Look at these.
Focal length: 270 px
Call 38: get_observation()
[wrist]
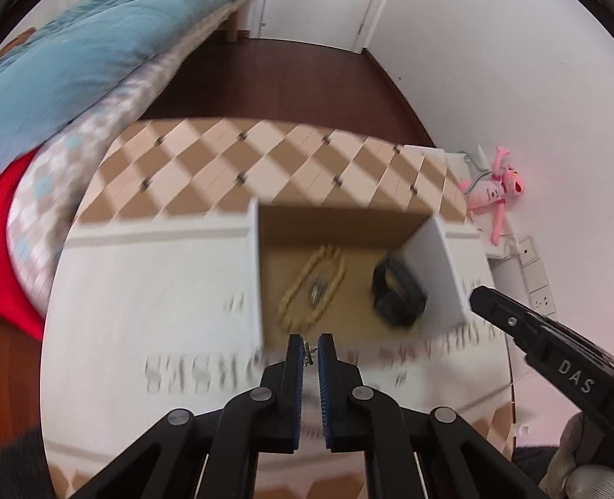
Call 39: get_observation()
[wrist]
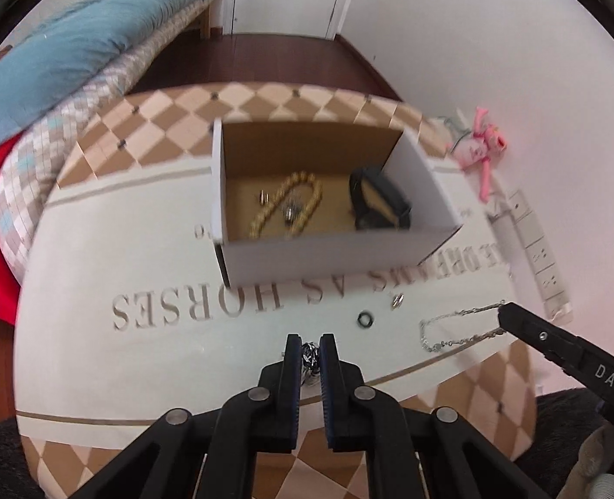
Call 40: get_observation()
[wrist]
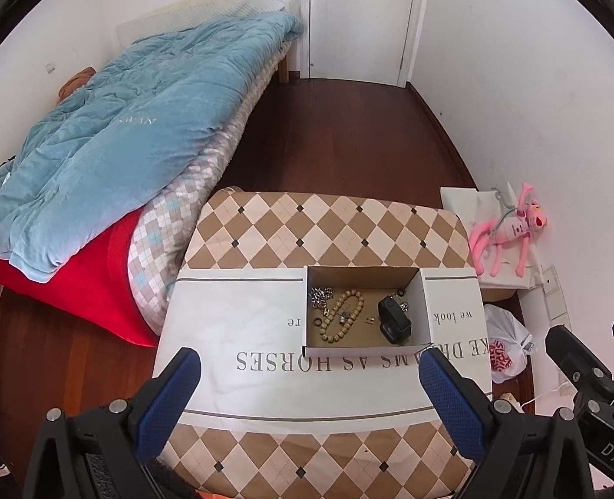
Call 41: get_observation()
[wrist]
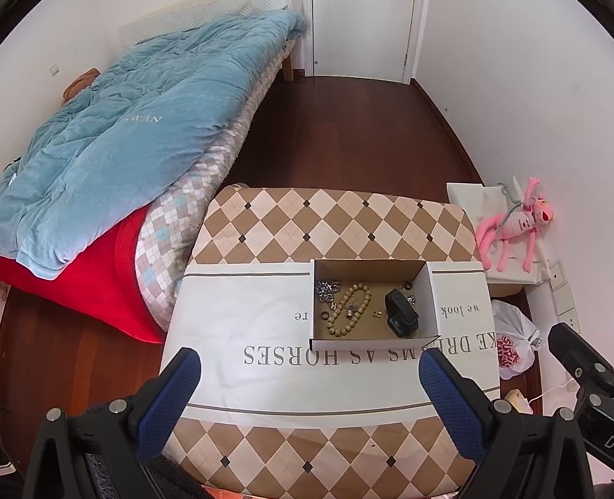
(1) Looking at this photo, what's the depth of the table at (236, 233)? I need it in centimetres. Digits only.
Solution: 50.2
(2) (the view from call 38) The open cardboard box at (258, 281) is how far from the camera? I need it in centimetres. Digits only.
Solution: 17.6
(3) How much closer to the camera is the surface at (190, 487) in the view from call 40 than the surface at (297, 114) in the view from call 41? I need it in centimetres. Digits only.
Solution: 134.9
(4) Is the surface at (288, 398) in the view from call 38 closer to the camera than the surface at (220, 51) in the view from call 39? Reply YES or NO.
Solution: YES.
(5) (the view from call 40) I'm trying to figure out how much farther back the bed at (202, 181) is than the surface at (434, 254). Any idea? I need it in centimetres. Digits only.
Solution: 12.2
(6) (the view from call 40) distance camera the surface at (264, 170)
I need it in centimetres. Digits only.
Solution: 128.0
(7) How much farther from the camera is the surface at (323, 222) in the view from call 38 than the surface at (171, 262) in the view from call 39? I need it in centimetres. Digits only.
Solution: 4.3
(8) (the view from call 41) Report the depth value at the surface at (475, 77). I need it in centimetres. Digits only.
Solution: 99.6
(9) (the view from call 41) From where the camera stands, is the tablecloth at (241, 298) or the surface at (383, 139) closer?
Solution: tablecloth at (241, 298)
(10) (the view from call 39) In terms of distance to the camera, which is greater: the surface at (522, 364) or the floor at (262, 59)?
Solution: floor at (262, 59)
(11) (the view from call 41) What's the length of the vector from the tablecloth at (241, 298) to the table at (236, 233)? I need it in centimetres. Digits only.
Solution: 13.6
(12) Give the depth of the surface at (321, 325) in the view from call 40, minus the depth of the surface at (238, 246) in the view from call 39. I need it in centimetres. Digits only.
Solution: 25.2
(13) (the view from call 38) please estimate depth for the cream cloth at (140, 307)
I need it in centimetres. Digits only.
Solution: 21.2
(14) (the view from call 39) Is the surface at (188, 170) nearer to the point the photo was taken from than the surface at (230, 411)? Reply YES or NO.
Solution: NO.
